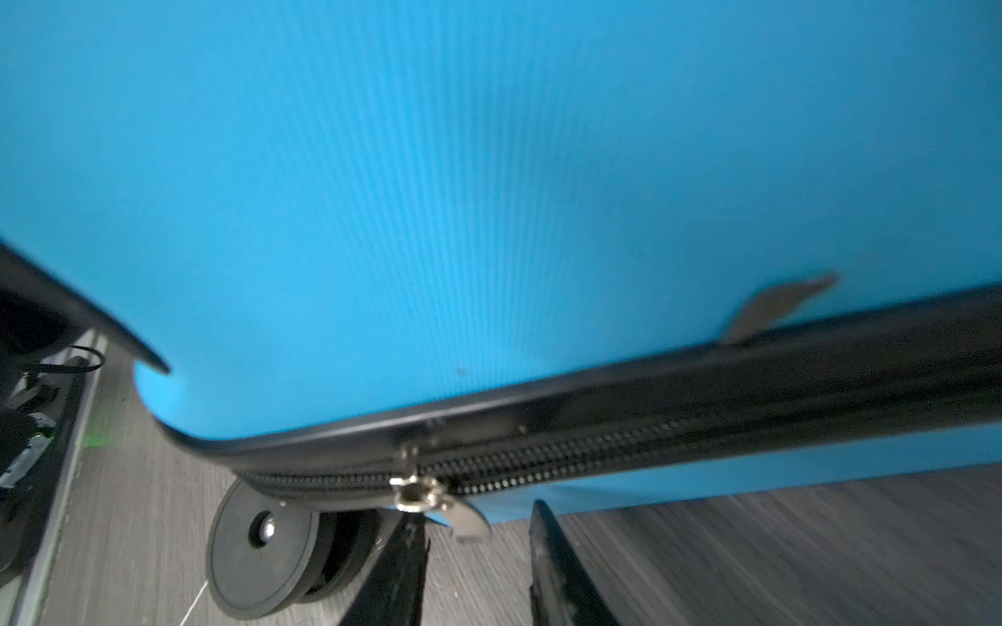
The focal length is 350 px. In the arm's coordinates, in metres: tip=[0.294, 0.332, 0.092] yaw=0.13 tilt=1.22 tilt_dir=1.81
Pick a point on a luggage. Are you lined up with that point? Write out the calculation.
Luggage: pixel (499, 255)
Where the gripper would land if it went straight down: (476, 515)
Gap right in the picture ≈ 0.025 m
Gap up in the picture ≈ 0.012 m
Picture right, in the arm's axes = (cos(yaw), sin(yaw)) = (cos(0.13), sin(0.13)) = (0.992, 0.130)
Picture up, in the arm's axes = (-sin(yaw), cos(yaw)) = (-0.130, 0.992)
Move = gap right * picture right + gap up * picture up = 0.025 * (0.992, 0.130) + 0.012 * (-0.130, 0.992) = (0.023, 0.015) m
Goal = tip + move = (0.294, 0.332) + (0.023, 0.015) = (0.317, 0.347) m
Distance to move = sqrt(0.023^2 + 0.015^2) = 0.027 m
Lined up (within 0.02 m)? 0.027 >= 0.02, so no
